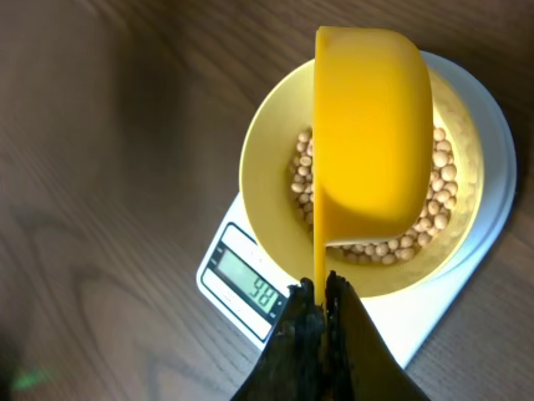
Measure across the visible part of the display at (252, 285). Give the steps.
Real span ≈ 5.0 cm
Edges: (222, 258), (273, 304)
Span in pixels = √((273 − 222)² + (304 − 258)²) = 69 px
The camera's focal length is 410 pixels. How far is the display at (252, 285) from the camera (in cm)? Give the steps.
Depth = focal length × real span ÷ span in pixels = 410 × 5.0 ÷ 69 = 29.7 cm
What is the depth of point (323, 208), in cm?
9.5
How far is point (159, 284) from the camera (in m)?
0.332
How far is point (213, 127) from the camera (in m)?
0.328
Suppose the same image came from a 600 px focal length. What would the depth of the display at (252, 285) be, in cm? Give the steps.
Depth = focal length × real span ÷ span in pixels = 600 × 5.0 ÷ 69 = 43.5 cm
